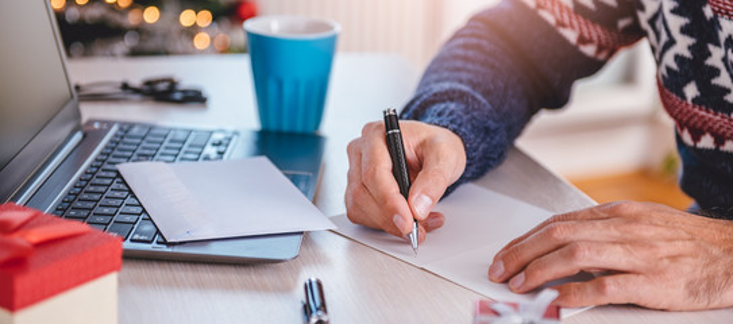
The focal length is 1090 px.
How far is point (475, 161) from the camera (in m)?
0.912
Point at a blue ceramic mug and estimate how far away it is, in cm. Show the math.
Position in the image: (290, 69)
Opposite edges: (290, 16), (290, 131)
Size in pixels = 131 − 16 = 115 px
Physical size ≈ 10.7 cm
Depth = focal length × physical size ÷ size in pixels = 1090 × 10.7 ÷ 115 = 101.4 cm
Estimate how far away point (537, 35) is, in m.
1.038
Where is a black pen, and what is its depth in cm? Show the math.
Position in the image: (400, 164)
Opposite edges: (389, 108), (416, 253)
Size in pixels = √((416 − 389)² + (253 − 108)²) = 147 px
Physical size ≈ 11.4 cm
Depth = focal length × physical size ÷ size in pixels = 1090 × 11.4 ÷ 147 = 84.5 cm
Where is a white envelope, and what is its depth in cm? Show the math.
Position in the image: (220, 200)
Opposite edges: (128, 184), (334, 227)
Size in pixels = √((334 − 128)² + (227 − 184)²) = 210 px
Physical size ≈ 16.4 cm
Depth = focal length × physical size ÷ size in pixels = 1090 × 16.4 ÷ 210 = 85.1 cm
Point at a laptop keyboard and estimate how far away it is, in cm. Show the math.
Position in the image: (115, 192)
Opposite edges: (61, 216), (234, 132)
Size in pixels = √((234 − 61)² + (216 − 132)²) = 192 px
Physical size ≈ 15.4 cm
Depth = focal length × physical size ÷ size in pixels = 1090 × 15.4 ÷ 192 = 87.4 cm
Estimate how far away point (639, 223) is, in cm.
77.5
